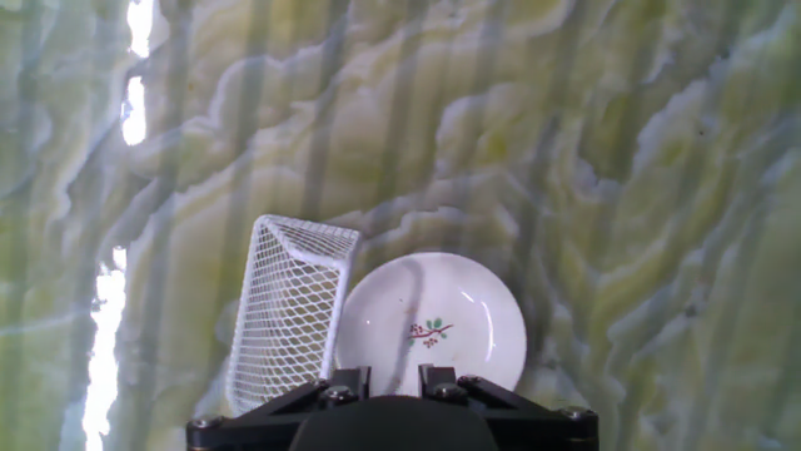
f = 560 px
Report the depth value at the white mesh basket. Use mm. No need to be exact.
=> 312 millimetres
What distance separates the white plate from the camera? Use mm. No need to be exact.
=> 314 millimetres
